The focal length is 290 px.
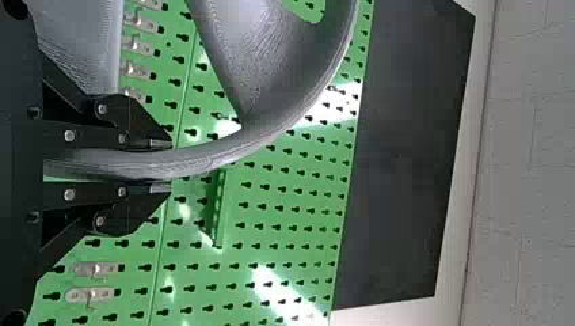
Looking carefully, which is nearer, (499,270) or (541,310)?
(541,310)

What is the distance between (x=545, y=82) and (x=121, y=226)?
1.599 metres

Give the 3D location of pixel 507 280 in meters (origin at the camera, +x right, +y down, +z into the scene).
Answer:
(0.914, 0.478, 1.210)

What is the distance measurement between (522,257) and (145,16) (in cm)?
152.9

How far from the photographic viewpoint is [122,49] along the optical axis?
57.8 centimetres

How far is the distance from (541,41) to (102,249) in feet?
5.649

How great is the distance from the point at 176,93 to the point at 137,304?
453 millimetres

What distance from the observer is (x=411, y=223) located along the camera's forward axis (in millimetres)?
1117

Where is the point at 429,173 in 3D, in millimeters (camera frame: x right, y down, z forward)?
(553, 29, 1153)

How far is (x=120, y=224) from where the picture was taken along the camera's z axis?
12.1 centimetres

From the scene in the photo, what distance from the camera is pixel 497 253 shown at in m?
1.260

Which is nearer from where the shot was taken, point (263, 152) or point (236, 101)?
point (236, 101)

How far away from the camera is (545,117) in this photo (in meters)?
1.178

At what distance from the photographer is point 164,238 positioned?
627 millimetres

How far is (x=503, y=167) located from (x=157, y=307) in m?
1.425

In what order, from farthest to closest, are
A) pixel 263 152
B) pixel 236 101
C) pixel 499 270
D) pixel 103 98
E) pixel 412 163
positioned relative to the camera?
pixel 499 270 → pixel 412 163 → pixel 263 152 → pixel 236 101 → pixel 103 98

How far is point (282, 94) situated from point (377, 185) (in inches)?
35.73

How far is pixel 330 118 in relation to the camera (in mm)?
827

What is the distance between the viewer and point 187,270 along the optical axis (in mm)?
652

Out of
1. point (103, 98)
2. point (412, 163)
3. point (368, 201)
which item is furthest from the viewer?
point (412, 163)

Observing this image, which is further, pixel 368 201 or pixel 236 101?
pixel 368 201

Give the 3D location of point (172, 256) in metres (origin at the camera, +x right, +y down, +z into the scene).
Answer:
(-0.253, 0.196, 0.637)

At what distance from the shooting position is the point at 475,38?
1337 mm
